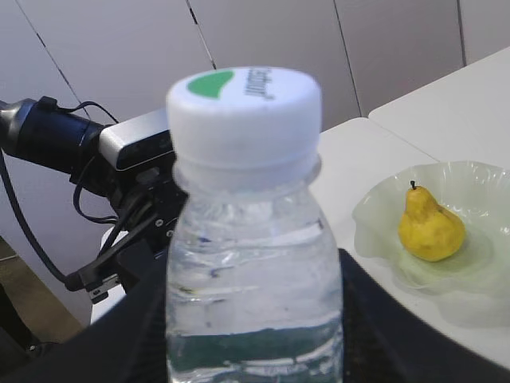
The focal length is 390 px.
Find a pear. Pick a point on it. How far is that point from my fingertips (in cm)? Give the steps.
Where the fingertips would meet: pixel (252, 258), depth ≈ 12.1 cm
Pear: pixel (431, 231), depth ≈ 45.7 cm
Forward = object depth - fingertip depth = 45.7 - 12.1 = 33.6 cm
Right of the fingertips ≈ 20.4 cm
Down from the fingertips ≈ 3.9 cm
Distance = √(forward² + right² + down²) = √(33.6² + 20.4² + 3.9²) = 39.5 cm
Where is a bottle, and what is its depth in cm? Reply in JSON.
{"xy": [253, 293], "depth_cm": 8.2}
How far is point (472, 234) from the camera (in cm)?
49.2
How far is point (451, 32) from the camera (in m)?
1.317
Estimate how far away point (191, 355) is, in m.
0.085
